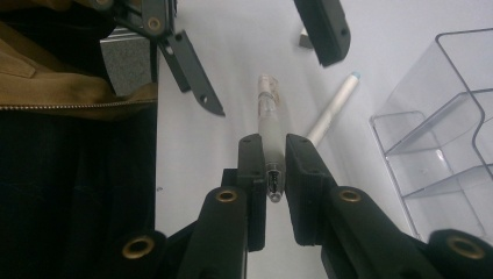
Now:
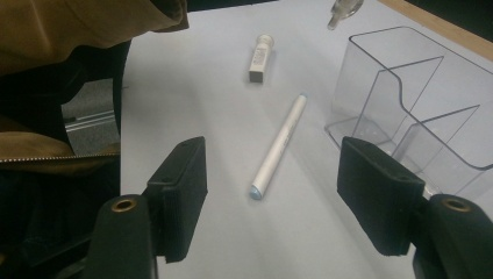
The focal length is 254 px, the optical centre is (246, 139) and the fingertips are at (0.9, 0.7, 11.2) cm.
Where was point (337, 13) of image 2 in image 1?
out of view
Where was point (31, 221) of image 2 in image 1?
[78, 168]
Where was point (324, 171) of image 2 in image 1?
[359, 169]
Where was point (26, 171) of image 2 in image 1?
[71, 116]
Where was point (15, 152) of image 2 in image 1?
[60, 98]
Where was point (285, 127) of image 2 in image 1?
[328, 112]
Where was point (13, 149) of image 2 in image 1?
[58, 94]
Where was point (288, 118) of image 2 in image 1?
[333, 101]
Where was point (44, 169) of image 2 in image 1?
[87, 114]
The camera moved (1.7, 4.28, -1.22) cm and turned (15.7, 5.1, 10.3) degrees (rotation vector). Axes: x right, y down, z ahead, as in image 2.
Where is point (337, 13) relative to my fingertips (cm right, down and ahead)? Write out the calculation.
Match in image 1: out of view, so can't triangulate
Depth ~ 24.2 cm
Right of the camera ~ 8.8 cm
Down from the camera ~ -12.1 cm
Offset = (right, down, depth) - fingertips = (8.8, -12.1, 24.2) - (0.9, 0.7, 11.2) = (7.9, -12.8, 13.0) cm
Between the fingers? no
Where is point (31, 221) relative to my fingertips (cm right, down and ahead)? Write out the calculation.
Match in image 1: (78, 168)
Lens distortion: small
Without the rotation = (78, 168) rotated by (-15.7, -5.1, -10.3) degrees = (41, 286)
Parallax in y = 286 - 221 = 65 px
Pixels from centre = 286 - 139 = 147 px
Depth = (focal length * move down - pixels from centre * move ahead) / parallax = (254 * 4.28 - 147 * (-1.22)) / 65 = (1087.12 - (-179.34)) / 65 = 1266.46 / 65 = 19.5 cm
Right of the camera ~ -16.7 cm
Down from the camera ~ 6.4 cm
Offset = (right, down, depth) - fingertips = (-16.7, 6.4, 19.5) - (0.9, 0.7, 11.2) = (-17.6, 5.7, 8.3) cm
Between the fingers? no
